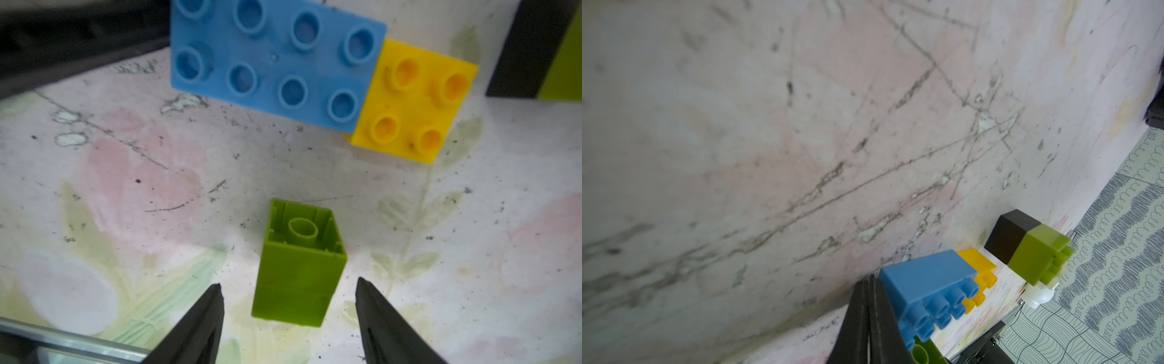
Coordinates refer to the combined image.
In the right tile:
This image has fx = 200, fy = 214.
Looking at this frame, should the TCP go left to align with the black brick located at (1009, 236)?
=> No
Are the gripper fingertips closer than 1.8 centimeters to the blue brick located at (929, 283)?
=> No
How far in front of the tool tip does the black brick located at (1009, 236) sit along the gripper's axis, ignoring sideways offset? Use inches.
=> 2.2 inches
